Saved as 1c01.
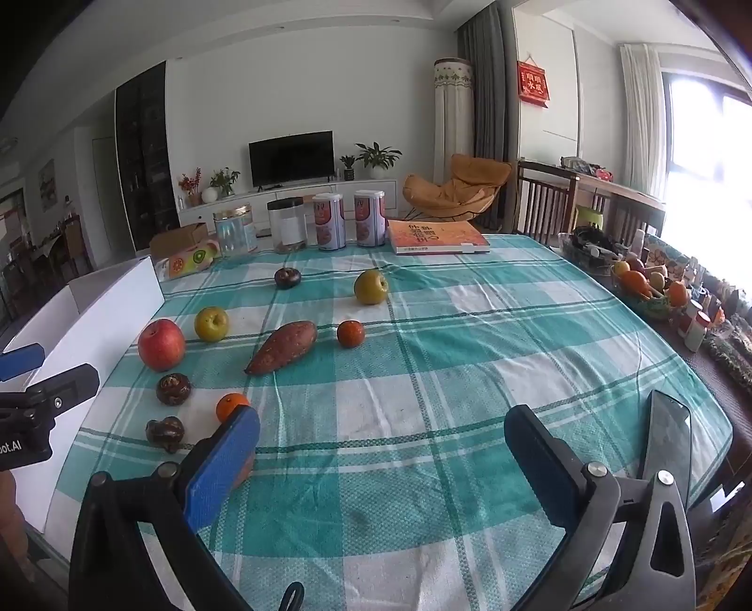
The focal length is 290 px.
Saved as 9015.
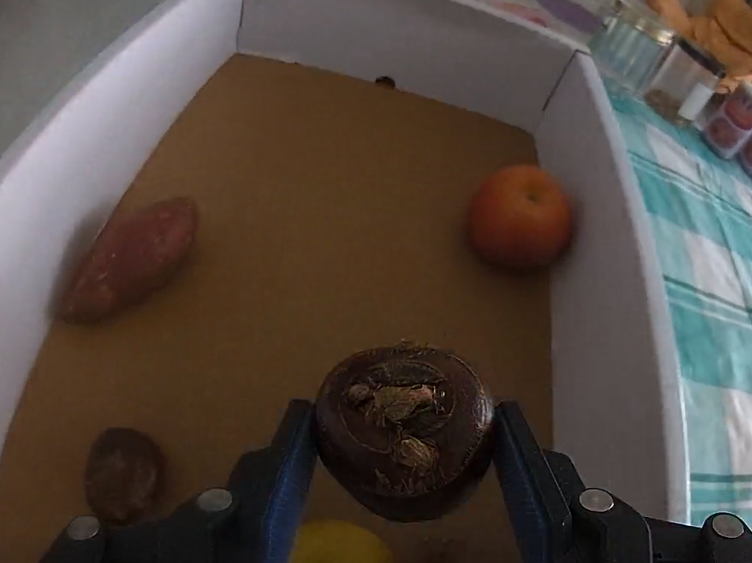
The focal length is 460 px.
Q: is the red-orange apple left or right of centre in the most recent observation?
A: right
